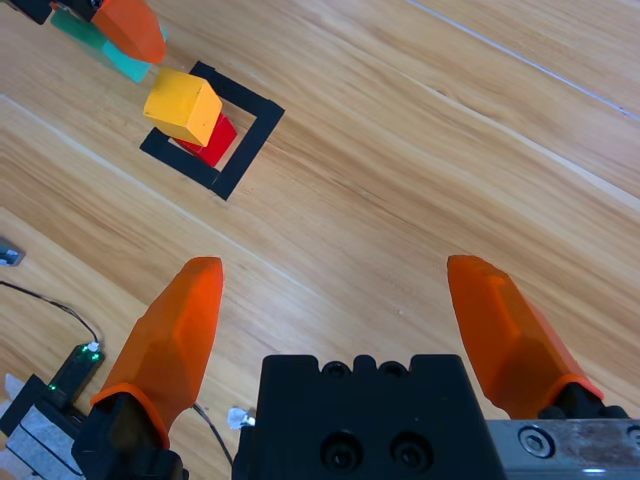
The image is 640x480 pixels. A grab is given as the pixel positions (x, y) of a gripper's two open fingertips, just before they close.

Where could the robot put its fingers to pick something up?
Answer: [[188, 160], [196, 73]]

